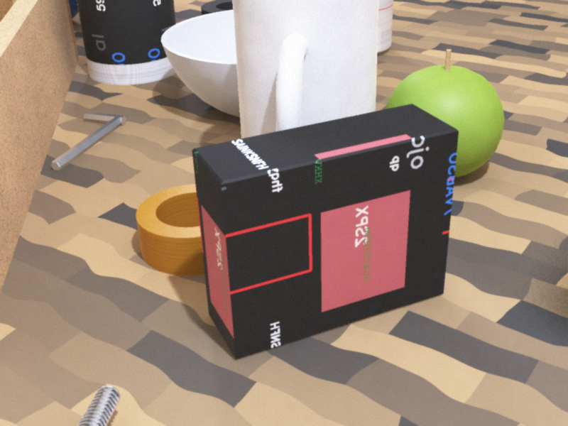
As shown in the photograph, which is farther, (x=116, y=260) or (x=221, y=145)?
(x=116, y=260)

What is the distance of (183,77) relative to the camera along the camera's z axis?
17.41 inches

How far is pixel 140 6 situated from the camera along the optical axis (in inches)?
19.90

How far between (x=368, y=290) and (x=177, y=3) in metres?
0.547

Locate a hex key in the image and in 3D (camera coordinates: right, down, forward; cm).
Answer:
(91, 138), at (-11.4, -4.4, 43.2)

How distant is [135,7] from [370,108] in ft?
0.775

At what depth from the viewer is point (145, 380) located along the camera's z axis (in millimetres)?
255

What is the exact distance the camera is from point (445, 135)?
0.841 ft

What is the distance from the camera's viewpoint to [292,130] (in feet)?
0.857

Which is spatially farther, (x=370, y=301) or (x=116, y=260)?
(x=116, y=260)

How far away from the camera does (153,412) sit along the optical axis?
0.791 feet

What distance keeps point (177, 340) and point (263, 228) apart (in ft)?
0.206

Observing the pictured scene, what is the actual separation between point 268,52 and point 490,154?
0.127 metres

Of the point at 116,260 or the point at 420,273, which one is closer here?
the point at 420,273

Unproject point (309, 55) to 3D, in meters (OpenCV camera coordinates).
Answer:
(0.011, -0.068, 0.311)

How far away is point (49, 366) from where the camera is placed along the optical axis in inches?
10.35

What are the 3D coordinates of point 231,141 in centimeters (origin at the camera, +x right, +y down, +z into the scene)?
(-1.9, -2.5, 25.4)

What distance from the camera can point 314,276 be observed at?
26.0 cm
